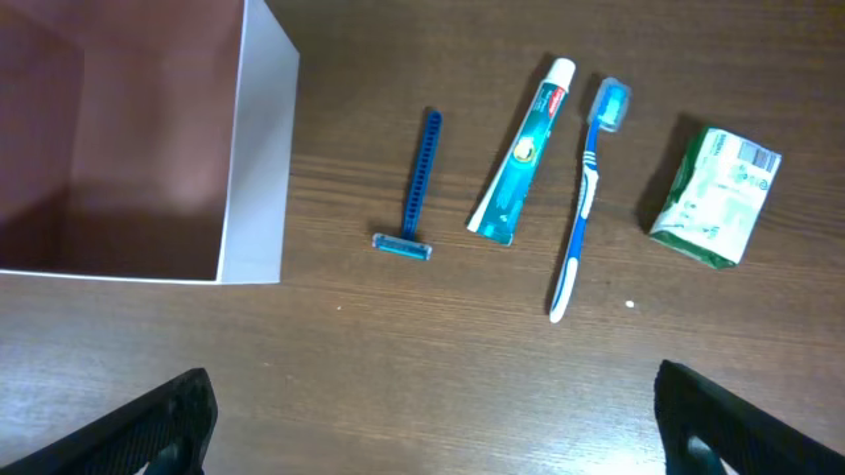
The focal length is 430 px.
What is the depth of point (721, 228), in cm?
29.0
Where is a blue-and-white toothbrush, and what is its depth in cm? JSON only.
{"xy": [609, 110], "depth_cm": 32.3}
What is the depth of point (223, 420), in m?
0.334
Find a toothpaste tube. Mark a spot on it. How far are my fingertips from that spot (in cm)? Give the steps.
Where the fingertips would meet: pixel (417, 393), depth ~ 9.5 cm
Toothpaste tube: pixel (494, 219), depth ~ 32.3 cm
Forward = object depth - fingertip depth = 32.3 - 9.5 = 22.8 cm
Right of the fingertips ~ 5.7 cm
Down from the fingertips ~ -4.7 cm
Distance = sqrt(forward**2 + right**2 + down**2) = sqrt(22.8**2 + 5.7**2 + (-4.7)**2) = 24.0 cm
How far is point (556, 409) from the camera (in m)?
0.317
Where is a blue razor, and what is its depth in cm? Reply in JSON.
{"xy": [403, 246], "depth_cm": 32.2}
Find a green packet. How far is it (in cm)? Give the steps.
Position in the image: (705, 222)
Opposite edges: (690, 255), (743, 139)
Apparent size = sqrt((743 - 690)**2 + (255 - 139)**2) = 128 px
True size ~ 8.9 cm
Distance = focal length * true size / apparent size = 430 * 8.9 / 128 = 29.9 cm
